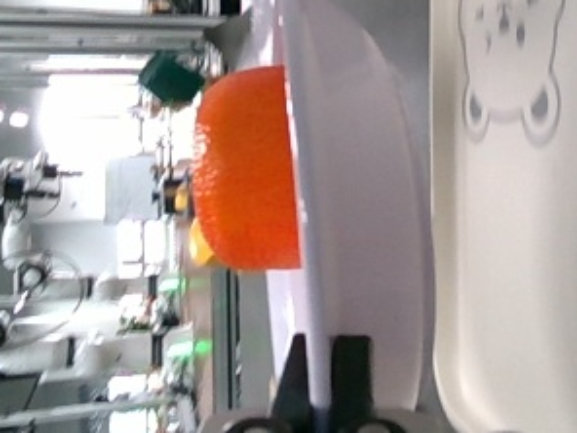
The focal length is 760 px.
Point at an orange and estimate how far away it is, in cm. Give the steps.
Location: (240, 164)
Edges: (235, 73), (249, 267)
Span in the image = √((249 − 235)² + (267 − 73)²) = 195 px
Actual span ≈ 5.7 cm
Depth = focal length × actual span / span in the image = 760 × 5.7 / 195 = 22.2 cm
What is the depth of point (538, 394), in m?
0.34
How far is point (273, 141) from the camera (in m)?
0.21
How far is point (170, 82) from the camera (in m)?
1.08
